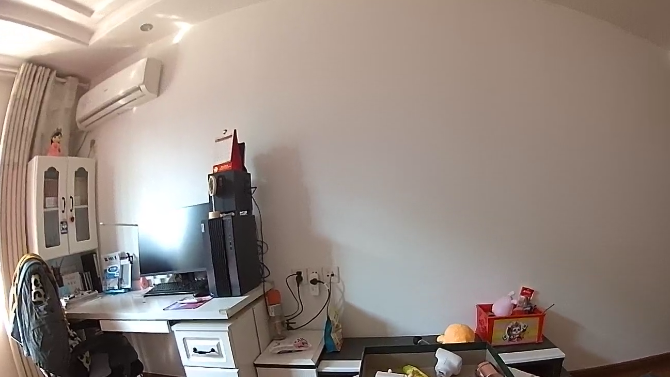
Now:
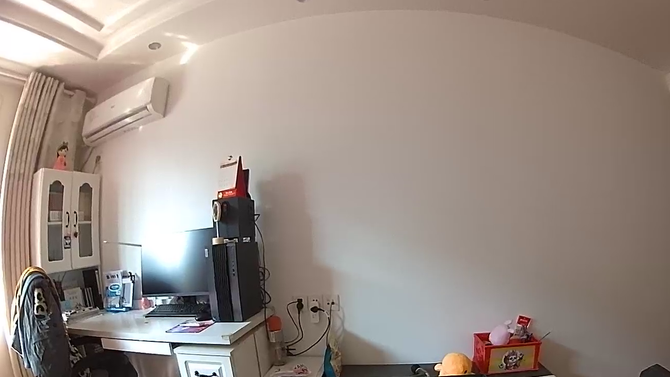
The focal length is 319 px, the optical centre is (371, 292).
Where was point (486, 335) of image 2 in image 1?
[489, 307]
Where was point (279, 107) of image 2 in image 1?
[274, 80]
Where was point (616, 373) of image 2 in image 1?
[619, 348]
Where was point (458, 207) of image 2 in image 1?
[459, 176]
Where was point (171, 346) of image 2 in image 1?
[169, 323]
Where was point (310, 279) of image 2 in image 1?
[309, 251]
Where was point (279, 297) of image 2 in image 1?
[278, 270]
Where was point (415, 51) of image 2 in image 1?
[412, 22]
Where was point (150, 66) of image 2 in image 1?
[142, 48]
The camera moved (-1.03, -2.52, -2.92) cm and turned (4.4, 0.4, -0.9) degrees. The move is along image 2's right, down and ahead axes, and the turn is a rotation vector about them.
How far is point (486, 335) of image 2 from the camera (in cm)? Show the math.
Match in image 1: (489, 307)
Lens distortion: small
Corrected for the turn = (489, 307) rotated by (-4.4, -0.4, 0.9) degrees = (487, 333)
Parallax in y = 333 - 335 = -2 px, too small to triangulate
Depth by eye ≈ 164.4 cm
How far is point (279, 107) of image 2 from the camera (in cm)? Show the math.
Match in image 1: (274, 80)
Lens distortion: too large to triangulate
Depth by eye ≈ 155.7 cm
